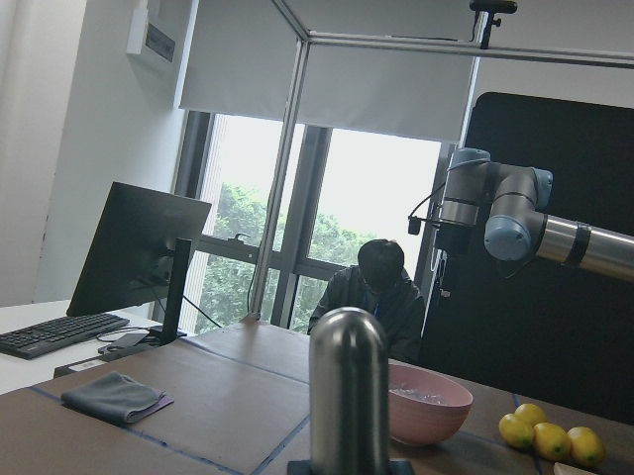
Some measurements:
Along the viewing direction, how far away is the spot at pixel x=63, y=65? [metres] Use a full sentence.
The range from the camera to the spot at pixel x=63, y=65 is 2.10 meters.

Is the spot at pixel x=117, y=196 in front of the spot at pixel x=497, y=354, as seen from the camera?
Yes

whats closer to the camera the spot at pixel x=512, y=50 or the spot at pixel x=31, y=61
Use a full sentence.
From the camera's viewpoint, the closer of the spot at pixel x=512, y=50 and the spot at pixel x=31, y=61 is the spot at pixel x=512, y=50.

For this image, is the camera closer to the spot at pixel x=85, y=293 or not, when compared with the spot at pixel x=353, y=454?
No

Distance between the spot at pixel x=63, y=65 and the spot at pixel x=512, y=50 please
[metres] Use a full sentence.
The distance from the spot at pixel x=63, y=65 to the spot at pixel x=512, y=50 is 1.91 meters.

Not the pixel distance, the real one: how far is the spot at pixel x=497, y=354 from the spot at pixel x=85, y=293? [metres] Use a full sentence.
The distance from the spot at pixel x=497, y=354 to the spot at pixel x=85, y=293 is 1.77 meters.

